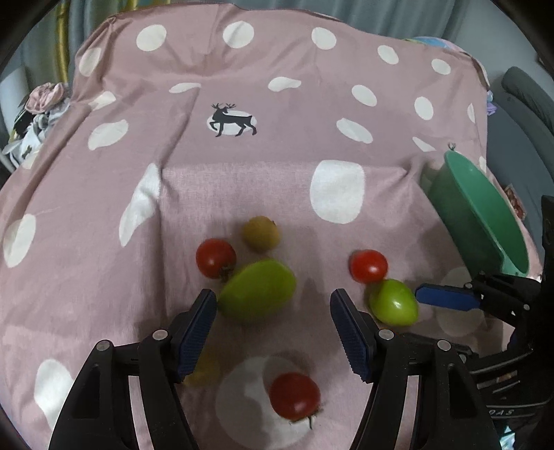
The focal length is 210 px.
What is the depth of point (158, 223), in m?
0.138
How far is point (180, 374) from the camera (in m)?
0.062
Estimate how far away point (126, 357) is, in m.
0.061
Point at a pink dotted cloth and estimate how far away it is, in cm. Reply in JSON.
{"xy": [242, 180], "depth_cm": 17.1}
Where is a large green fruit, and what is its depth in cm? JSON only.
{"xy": [258, 291], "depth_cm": 11.7}
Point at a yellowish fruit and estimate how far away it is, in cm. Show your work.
Pixel: (260, 234)
Edge pixels: (248, 220), (273, 249)
Apparent size = sqrt((273 - 248)**2 + (249 - 220)**2) = 38 px
Actual size ~ 2.8 cm
Depth = focal length * actual size / apparent size = 210 * 2.8 / 38 = 15.5 cm
